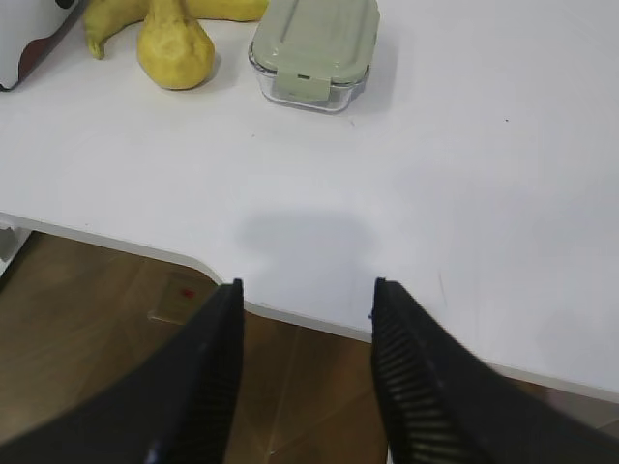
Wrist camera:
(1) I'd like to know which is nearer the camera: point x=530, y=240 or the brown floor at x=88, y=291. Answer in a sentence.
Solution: In this photo, of point x=530, y=240 and the brown floor at x=88, y=291, the one closer to the camera is point x=530, y=240.
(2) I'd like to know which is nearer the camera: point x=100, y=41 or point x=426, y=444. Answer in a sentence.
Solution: In this photo, of point x=100, y=41 and point x=426, y=444, the one closer to the camera is point x=426, y=444.
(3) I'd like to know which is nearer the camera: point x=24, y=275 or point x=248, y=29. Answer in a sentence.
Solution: In this photo, of point x=24, y=275 and point x=248, y=29, the one closer to the camera is point x=248, y=29.
